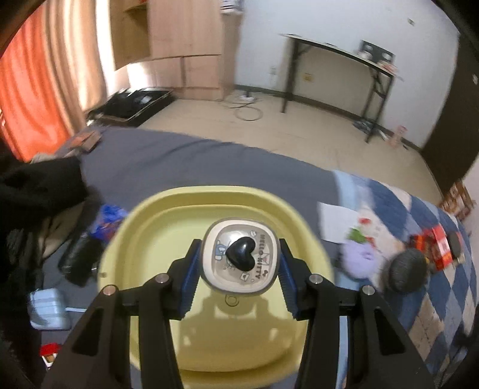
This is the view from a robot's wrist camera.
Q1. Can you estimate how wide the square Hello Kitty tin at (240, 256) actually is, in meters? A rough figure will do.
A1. 0.04

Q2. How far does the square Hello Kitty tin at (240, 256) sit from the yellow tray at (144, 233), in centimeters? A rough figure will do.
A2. 18

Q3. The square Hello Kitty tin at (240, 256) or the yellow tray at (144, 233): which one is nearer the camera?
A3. square Hello Kitty tin

